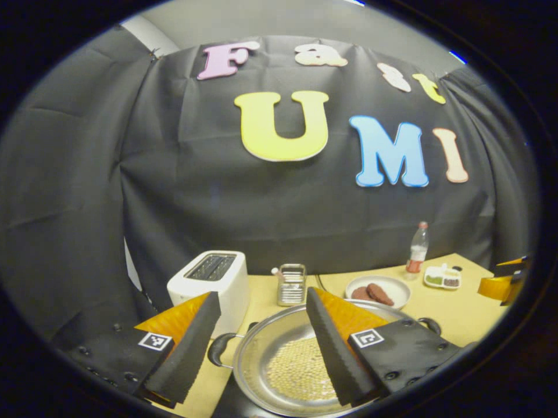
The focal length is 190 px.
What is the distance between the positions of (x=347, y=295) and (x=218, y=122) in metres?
0.79

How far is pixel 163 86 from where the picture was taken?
1.872 feet

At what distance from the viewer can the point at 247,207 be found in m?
0.63

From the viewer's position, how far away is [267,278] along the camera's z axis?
62.2 cm

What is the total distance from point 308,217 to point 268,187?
0.18 metres

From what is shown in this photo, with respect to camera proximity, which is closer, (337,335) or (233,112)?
(337,335)

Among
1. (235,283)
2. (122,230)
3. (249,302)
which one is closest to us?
(235,283)

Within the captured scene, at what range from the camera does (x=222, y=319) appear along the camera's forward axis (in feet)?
0.93

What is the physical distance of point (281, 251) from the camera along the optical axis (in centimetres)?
65.2

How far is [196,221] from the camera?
2.027 feet

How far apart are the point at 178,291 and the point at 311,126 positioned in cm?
68.1

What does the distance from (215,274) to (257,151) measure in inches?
18.46

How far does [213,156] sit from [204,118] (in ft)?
0.63

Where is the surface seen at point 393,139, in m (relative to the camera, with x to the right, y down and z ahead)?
(0.497, -0.332, 0.630)

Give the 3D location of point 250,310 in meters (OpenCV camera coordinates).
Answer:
(-0.071, 0.316, 0.436)

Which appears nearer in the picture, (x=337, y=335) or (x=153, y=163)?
(x=337, y=335)

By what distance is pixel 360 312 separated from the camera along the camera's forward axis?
3.81 inches

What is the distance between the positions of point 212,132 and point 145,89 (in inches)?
21.99

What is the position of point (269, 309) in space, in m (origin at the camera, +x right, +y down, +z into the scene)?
(-0.017, 0.313, 0.444)

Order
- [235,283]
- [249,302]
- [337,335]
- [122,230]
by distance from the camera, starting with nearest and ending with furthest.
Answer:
[337,335], [235,283], [249,302], [122,230]

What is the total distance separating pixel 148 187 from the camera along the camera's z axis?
583 millimetres

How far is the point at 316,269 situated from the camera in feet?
2.17

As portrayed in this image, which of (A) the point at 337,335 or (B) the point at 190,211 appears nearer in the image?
(A) the point at 337,335
